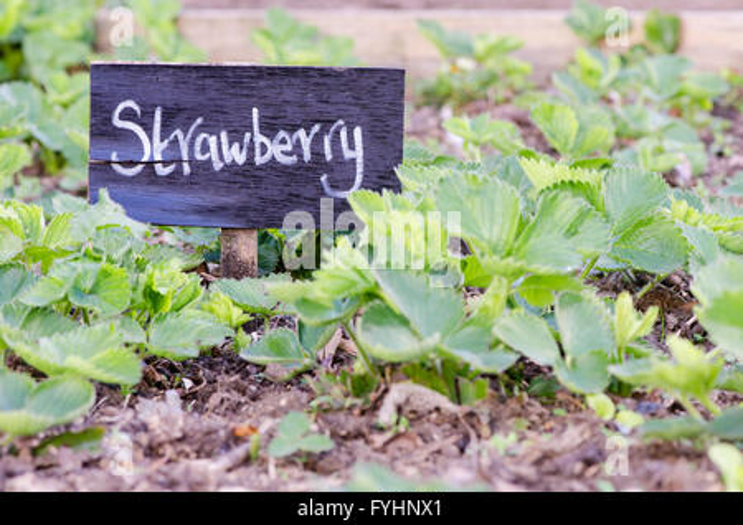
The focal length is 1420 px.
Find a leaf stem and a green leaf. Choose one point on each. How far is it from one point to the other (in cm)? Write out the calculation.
Leaf stem: pixel (360, 347), depth ≈ 113.6 cm
Green leaf: pixel (676, 372), depth ≈ 103.8 cm
Difference across the image ≈ 23.1 cm
Depth difference = 113.6 - 103.8 = 9.8 cm
Distance = √(difference across the image² + depth difference²) = √(23.1² + 9.8²) = 25.1 cm
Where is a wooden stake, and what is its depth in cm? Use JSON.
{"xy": [238, 253], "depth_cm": 138.2}
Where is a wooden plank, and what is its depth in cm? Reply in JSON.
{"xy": [241, 139], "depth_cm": 136.1}
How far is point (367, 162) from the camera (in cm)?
135.6
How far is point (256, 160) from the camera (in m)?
1.36
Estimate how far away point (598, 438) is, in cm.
109.2
